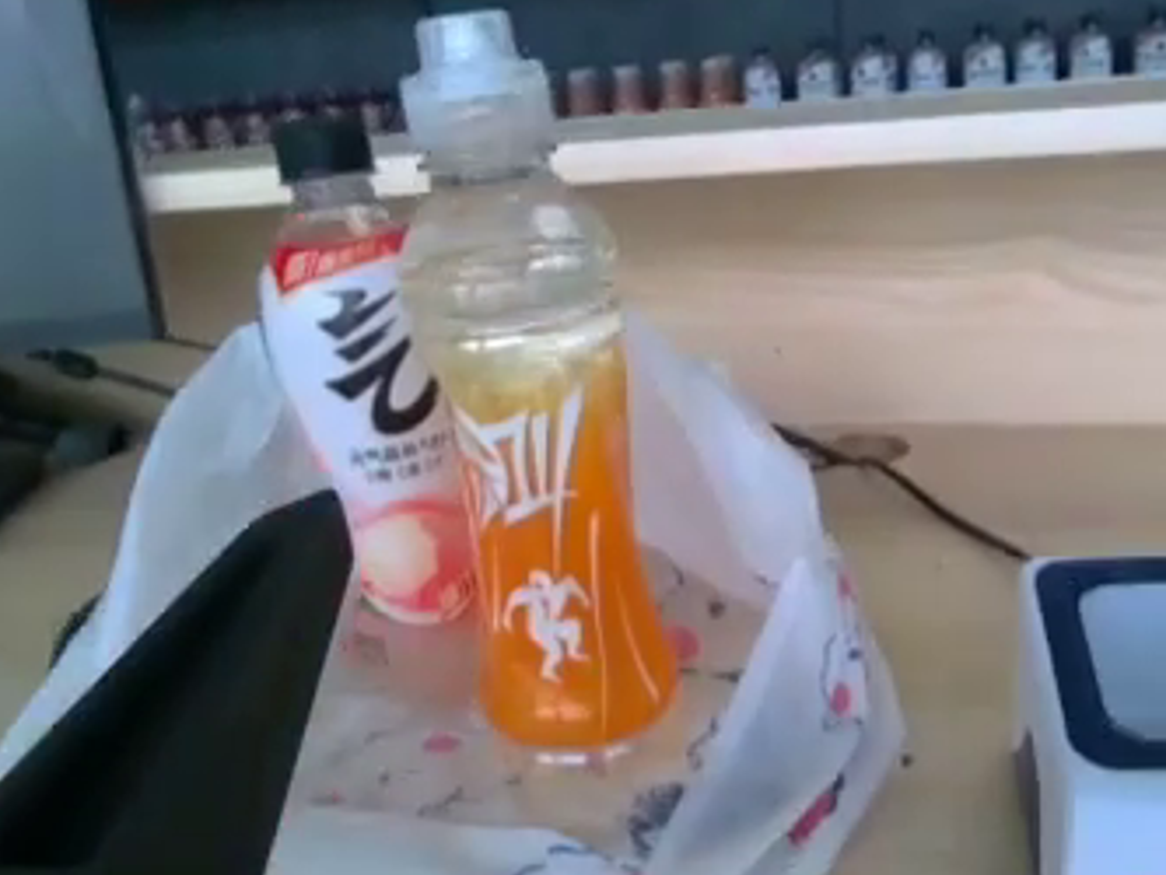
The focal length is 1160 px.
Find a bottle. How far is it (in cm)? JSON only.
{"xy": [509, 250], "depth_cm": 32.3}
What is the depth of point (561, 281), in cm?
32.7
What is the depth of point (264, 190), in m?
0.593
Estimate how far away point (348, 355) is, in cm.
38.4
